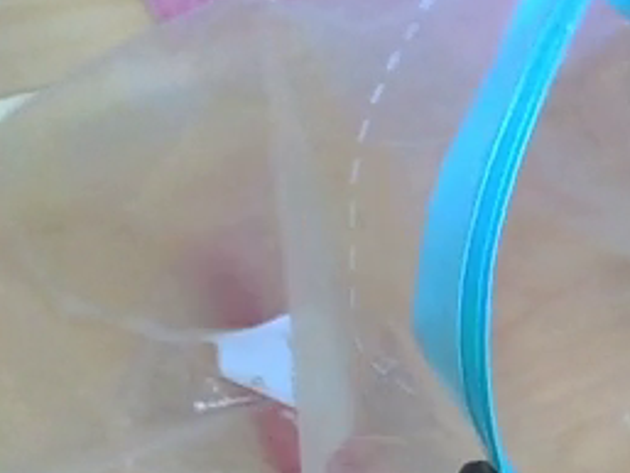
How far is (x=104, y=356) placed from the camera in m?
0.419

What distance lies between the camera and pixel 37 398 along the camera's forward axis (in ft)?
1.358

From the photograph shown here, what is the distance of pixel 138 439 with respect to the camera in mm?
421

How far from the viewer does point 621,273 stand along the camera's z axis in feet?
1.715

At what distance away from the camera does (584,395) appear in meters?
0.488

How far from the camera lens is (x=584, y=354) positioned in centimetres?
49.7

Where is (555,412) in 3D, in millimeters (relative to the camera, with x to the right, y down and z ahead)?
(123, 91, 480)

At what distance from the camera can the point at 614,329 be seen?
1.666 ft

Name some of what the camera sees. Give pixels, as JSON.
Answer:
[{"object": "zipper", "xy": [474, 246]}]

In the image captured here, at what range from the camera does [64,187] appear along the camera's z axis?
1.349 feet

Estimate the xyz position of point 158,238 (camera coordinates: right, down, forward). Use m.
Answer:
(-0.061, 0.002, 0.409)
